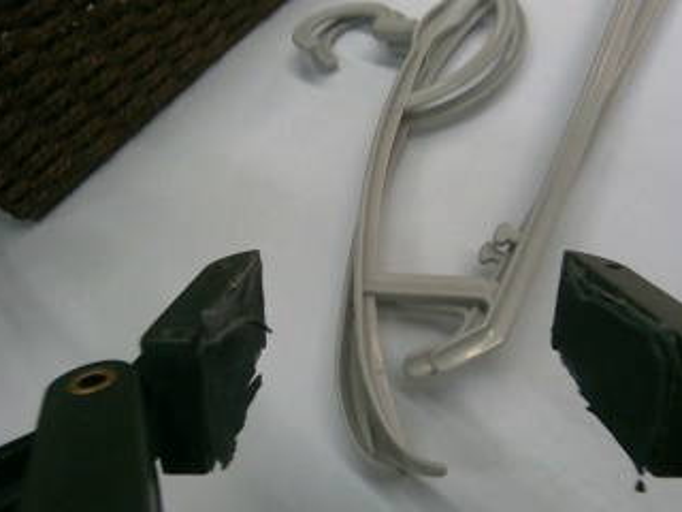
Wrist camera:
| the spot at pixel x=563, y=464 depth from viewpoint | 15.6 cm |
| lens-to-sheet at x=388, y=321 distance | 20.1 cm |
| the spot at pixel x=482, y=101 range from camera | 24.7 cm |
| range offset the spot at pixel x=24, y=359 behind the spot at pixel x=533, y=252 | 7.1 cm |
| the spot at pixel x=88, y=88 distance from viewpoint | 27.5 cm |
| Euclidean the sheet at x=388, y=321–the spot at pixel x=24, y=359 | 19.0 cm |
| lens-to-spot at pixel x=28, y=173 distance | 27.4 cm |
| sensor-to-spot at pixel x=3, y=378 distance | 24.4 cm |
